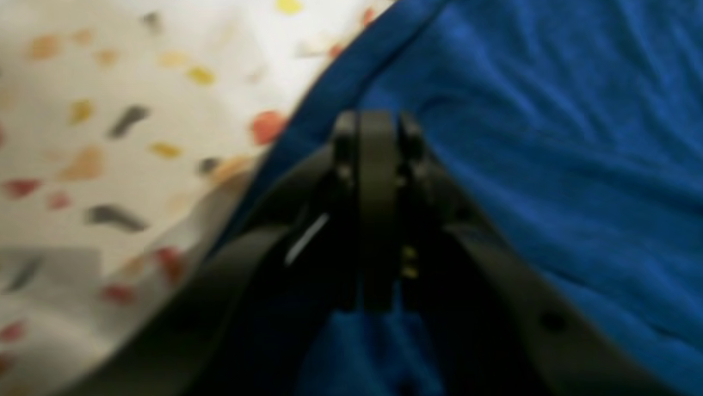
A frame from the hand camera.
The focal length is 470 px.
Report the depth value at the t-shirt near x=631, y=69. Give it in meters. Tell me briefly.
The depth of the t-shirt near x=631, y=69 is 0.188 m.
Report the depth value at the spot at pixel x=415, y=192. Give it in meters. Tell me briefly.
The depth of the spot at pixel x=415, y=192 is 0.095 m.
Report the depth value at the table near x=96, y=52. Give it in meters. Tell me briefly.
The depth of the table near x=96, y=52 is 0.171 m.
Report the depth value at the spot at pixel x=154, y=259. Give it in meters. Tell me briefly.
The depth of the spot at pixel x=154, y=259 is 0.170 m.
Report the depth value at the spot at pixel x=672, y=51. Give it in meters. Tell me briefly.
The depth of the spot at pixel x=672, y=51 is 0.190 m.
Report the depth value at the spot at pixel x=616, y=1. Give it in meters. Tell me briefly.
The depth of the spot at pixel x=616, y=1 is 0.191 m.
